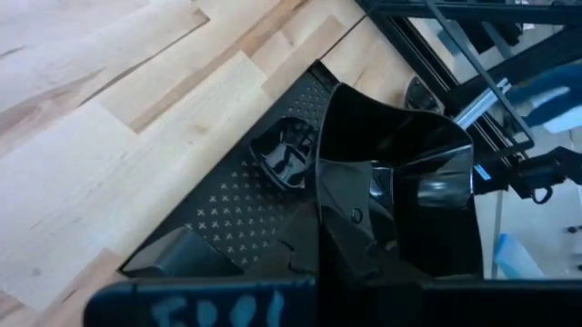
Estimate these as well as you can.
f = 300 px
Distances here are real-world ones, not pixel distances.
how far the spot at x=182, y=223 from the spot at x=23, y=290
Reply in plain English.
Approximately 10.1 cm.
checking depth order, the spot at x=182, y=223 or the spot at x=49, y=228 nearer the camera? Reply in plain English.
I'd say the spot at x=49, y=228.
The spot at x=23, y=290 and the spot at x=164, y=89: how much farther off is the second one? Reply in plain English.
8.9 cm behind.
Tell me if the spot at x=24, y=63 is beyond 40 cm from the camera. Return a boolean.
false
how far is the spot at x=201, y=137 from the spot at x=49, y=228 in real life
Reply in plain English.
About 13.0 cm, straight-line.
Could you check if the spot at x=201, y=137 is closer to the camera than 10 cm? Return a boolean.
false
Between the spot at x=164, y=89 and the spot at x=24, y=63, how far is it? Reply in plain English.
Roughly 9.7 cm.
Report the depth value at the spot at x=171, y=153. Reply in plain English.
Roughly 25.5 cm from the viewpoint.
